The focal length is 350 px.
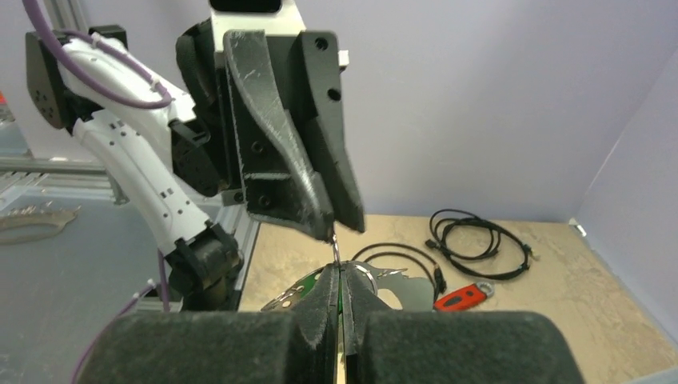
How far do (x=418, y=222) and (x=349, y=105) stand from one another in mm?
298

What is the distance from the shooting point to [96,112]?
0.41 m

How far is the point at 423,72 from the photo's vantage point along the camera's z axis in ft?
2.10

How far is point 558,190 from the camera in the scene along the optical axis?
2.634 feet

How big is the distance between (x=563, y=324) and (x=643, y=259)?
238 millimetres

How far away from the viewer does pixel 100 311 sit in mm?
521

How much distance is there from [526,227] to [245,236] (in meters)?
0.62

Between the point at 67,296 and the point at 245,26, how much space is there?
0.57 meters

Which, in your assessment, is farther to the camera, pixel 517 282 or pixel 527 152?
pixel 527 152

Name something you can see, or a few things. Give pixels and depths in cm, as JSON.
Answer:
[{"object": "green key", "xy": [340, 298], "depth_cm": 9.5}]

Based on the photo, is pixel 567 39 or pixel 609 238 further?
pixel 609 238

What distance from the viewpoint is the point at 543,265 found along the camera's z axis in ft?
2.27

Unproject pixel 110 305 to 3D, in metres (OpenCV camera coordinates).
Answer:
(-0.364, 0.168, 0.533)

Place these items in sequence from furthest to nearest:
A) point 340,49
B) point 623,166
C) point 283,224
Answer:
point 623,166, point 340,49, point 283,224

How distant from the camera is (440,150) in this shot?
73.1 centimetres

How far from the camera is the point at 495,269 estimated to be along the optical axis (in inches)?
26.35

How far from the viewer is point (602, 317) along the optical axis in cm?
59.9

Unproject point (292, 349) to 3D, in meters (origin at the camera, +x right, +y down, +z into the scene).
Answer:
(-0.006, 0.017, 0.038)
